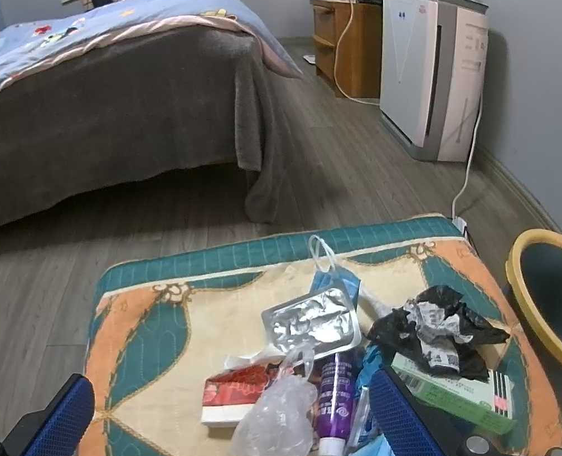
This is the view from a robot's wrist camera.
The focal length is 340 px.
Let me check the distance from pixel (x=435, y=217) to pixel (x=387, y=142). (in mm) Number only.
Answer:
826
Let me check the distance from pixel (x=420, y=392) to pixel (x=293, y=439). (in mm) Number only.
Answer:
113
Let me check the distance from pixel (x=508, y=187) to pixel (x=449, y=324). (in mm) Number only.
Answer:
959
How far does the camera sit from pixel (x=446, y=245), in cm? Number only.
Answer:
45.1
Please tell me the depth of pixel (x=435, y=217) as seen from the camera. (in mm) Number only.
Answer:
496
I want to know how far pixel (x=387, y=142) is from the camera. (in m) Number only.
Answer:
1.243
